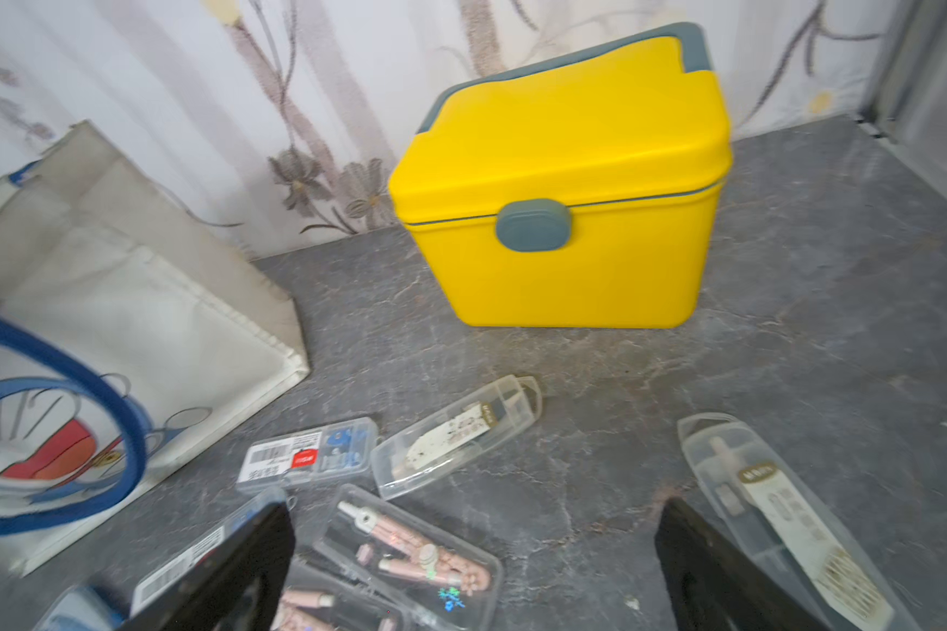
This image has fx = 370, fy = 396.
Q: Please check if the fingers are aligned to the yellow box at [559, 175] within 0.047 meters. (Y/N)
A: N.
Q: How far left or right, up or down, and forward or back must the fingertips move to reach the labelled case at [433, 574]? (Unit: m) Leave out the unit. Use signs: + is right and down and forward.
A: [-0.023, +0.152, +0.078]
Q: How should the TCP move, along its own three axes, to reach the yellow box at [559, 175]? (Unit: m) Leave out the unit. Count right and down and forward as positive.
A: [+0.050, -0.062, +0.157]
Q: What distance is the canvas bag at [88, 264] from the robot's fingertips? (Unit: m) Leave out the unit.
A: 0.318
